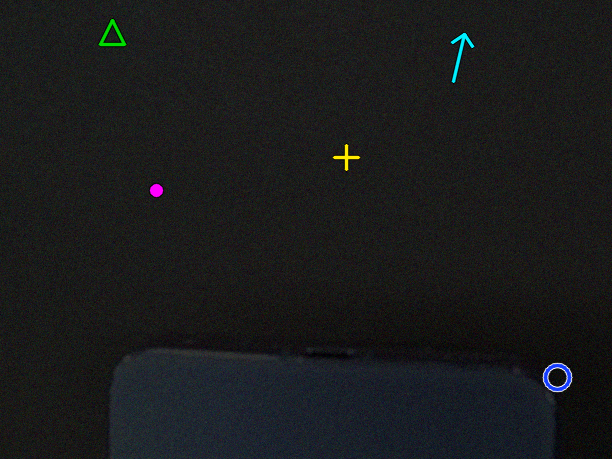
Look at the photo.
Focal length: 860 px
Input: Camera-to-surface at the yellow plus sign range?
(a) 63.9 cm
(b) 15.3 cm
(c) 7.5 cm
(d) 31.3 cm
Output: b
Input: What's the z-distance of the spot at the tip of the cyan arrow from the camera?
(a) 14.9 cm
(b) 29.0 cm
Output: a
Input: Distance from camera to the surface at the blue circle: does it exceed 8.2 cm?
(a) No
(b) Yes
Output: b
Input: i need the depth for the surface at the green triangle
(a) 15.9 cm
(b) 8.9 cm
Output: a
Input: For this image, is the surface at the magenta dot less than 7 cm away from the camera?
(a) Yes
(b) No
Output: b
